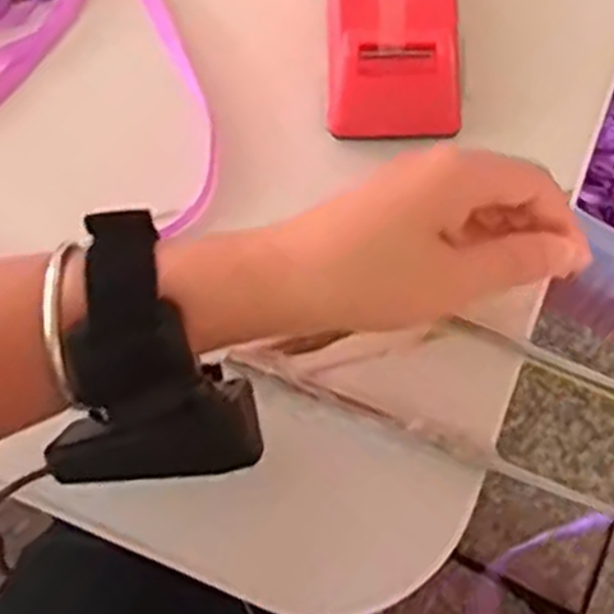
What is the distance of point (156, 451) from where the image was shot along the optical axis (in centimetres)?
32.6

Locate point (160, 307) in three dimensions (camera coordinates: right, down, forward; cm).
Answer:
(-4.5, -0.1, 28.8)

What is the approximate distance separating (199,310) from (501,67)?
0.731 ft

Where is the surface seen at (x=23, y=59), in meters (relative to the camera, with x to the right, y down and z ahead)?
(-0.135, -0.120, 0.425)

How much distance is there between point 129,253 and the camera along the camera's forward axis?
0.29m

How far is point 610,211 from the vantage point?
26.10 inches

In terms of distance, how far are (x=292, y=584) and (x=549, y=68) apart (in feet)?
0.86

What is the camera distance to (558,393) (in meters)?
1.12

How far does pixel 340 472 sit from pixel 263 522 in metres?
0.04

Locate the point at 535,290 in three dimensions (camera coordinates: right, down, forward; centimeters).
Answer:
(10.2, -0.8, 38.5)

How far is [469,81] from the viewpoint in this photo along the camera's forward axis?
41.7 cm

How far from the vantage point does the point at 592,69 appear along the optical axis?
16.35 inches

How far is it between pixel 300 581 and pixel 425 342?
10.4 centimetres

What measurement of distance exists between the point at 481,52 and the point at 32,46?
21.9 centimetres

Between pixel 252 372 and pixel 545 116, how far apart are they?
18.6cm

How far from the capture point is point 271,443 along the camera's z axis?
37.0 cm

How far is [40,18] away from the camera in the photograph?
0.43 metres

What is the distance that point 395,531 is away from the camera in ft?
1.18
